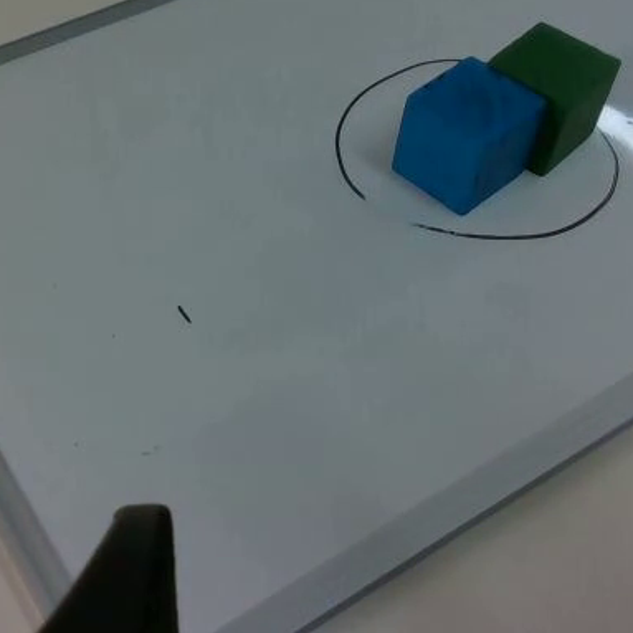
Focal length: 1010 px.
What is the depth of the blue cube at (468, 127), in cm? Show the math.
Real size ≈ 6.7 cm
Opposite edges: (430, 193), (499, 75)
Size in the image = sqrt((499 - 430)^2 + (193 - 75)^2) = 137 px
Depth = focal length * real size / size in the image = 1010 * 6.7 / 137 = 49.4 cm
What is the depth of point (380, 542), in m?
0.408
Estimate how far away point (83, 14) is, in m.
0.642
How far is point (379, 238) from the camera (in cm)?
51.4
